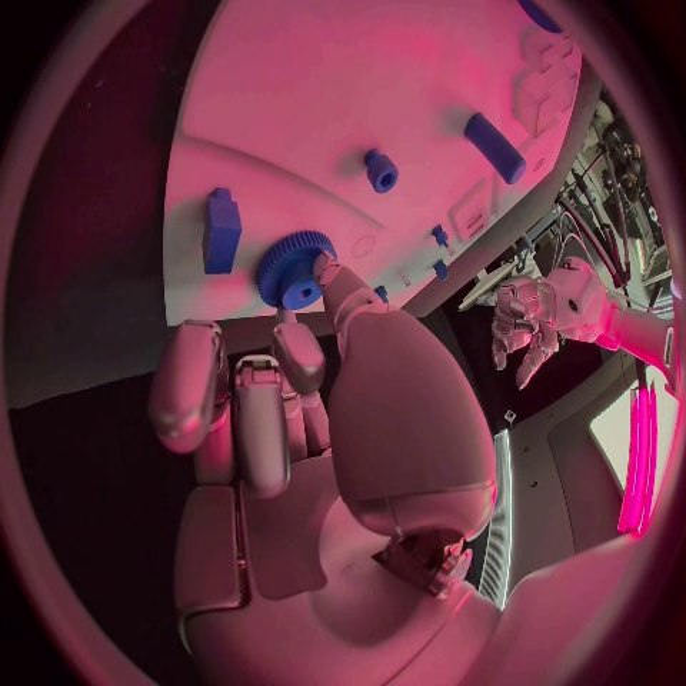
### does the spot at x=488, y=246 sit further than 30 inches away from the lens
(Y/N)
N

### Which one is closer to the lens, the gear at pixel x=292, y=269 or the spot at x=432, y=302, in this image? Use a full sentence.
Of the spot at x=432, y=302 and the gear at pixel x=292, y=269, the one nearer the lens is the gear at pixel x=292, y=269.

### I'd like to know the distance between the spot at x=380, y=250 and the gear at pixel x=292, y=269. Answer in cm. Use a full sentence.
The vector from the spot at x=380, y=250 to the gear at pixel x=292, y=269 has a length of 9.6 centimetres.

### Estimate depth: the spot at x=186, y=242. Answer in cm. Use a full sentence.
From the viewpoint of this photo, the spot at x=186, y=242 is 7.3 centimetres away.

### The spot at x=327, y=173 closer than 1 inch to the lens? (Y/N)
N

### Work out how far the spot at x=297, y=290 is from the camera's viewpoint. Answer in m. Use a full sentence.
The distance from the camera to the spot at x=297, y=290 is 0.120 metres.

